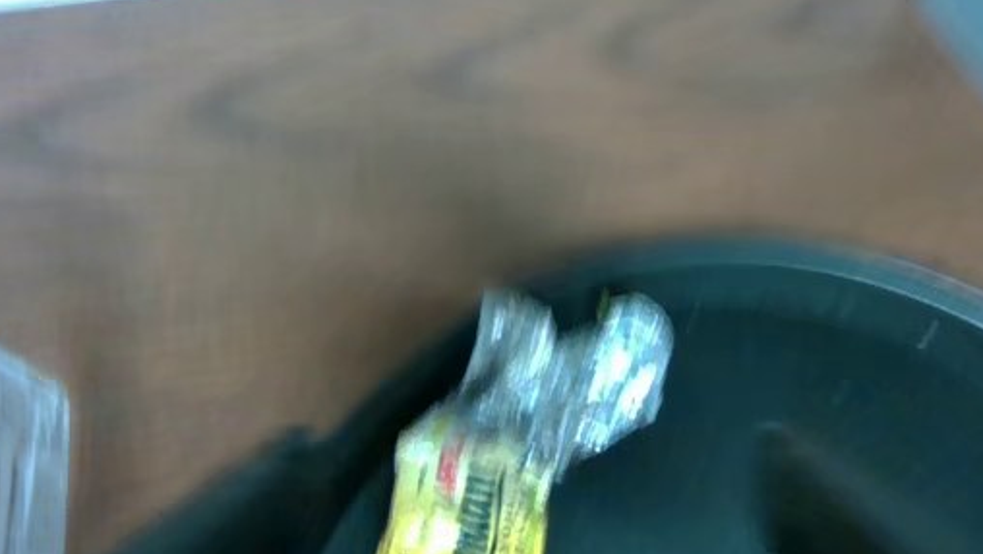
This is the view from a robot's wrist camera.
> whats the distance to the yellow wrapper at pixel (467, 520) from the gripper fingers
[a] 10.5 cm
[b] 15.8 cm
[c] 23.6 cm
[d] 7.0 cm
[a]
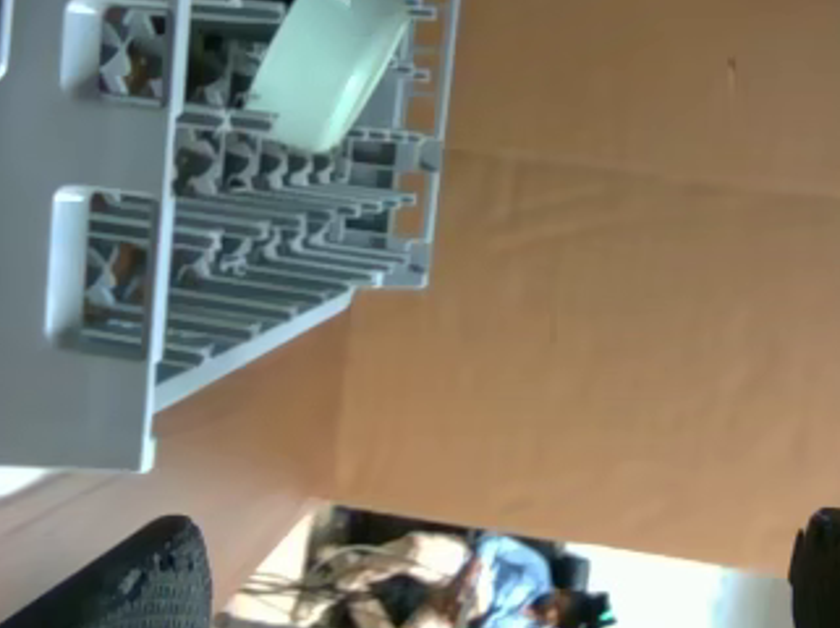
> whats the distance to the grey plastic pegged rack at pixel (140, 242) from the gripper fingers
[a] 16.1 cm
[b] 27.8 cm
[b]
